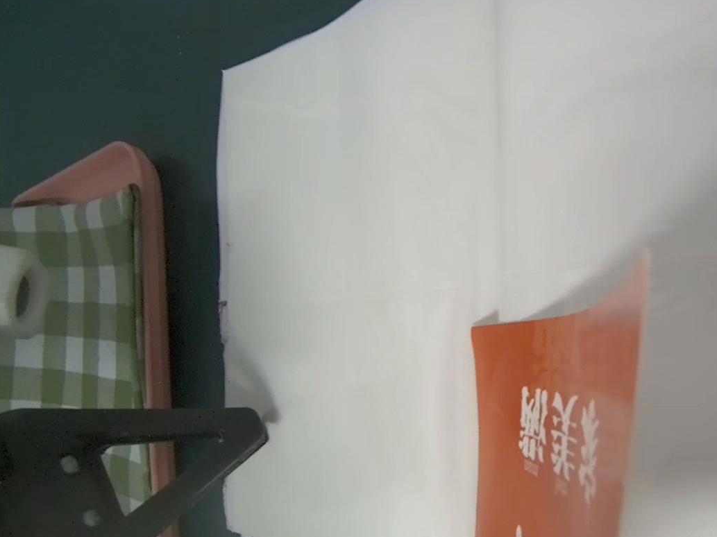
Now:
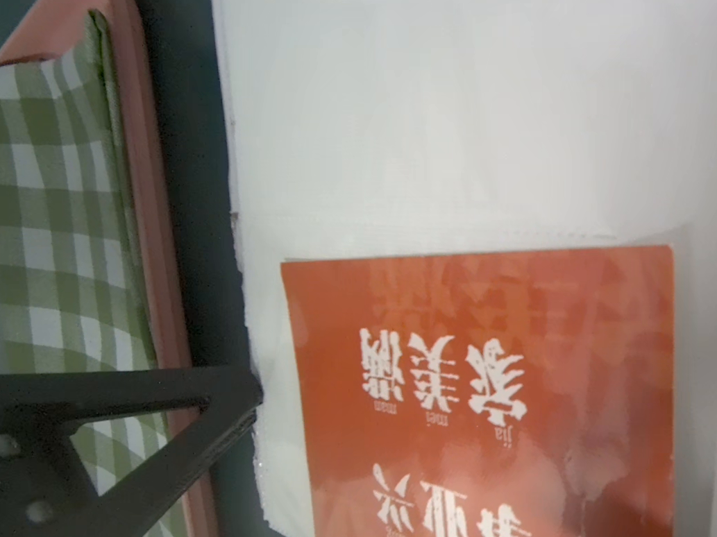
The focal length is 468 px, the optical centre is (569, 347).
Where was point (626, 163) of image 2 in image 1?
[471, 298]
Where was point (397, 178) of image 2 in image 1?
[347, 301]
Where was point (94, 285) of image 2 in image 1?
[82, 378]
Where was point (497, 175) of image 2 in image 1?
[406, 301]
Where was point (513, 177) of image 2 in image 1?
[415, 303]
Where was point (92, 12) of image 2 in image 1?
[131, 186]
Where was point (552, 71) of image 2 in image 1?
[434, 250]
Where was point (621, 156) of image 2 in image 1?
[469, 294]
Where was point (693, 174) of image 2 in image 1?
[502, 305]
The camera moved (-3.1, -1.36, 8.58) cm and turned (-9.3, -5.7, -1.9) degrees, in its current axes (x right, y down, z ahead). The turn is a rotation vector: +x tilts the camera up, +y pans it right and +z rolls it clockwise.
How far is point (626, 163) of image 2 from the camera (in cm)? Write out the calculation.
In image 1: (471, 298)
Lens distortion: small, but non-square pixels can throw off triangulation
Depth ≈ 9.6 cm
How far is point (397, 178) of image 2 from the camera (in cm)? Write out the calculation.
In image 1: (347, 301)
Lens distortion: small, but non-square pixels can throw off triangulation
Depth ≈ 13.0 cm
